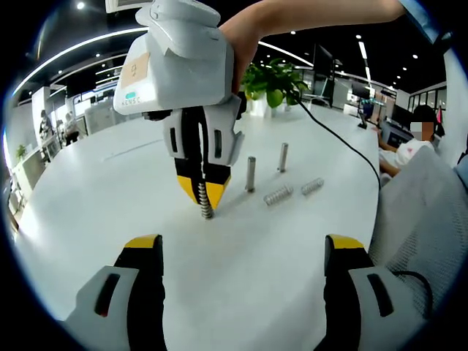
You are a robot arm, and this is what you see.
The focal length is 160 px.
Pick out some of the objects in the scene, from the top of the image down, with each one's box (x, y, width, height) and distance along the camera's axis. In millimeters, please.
1. green potted plant: [242, 58, 67, 59], 580 mm
2. black computer monitor: [352, 83, 18, 16], 3288 mm
3. metal bolt: [278, 143, 10, 30], 272 mm
4. metal bolt: [245, 156, 11, 36], 244 mm

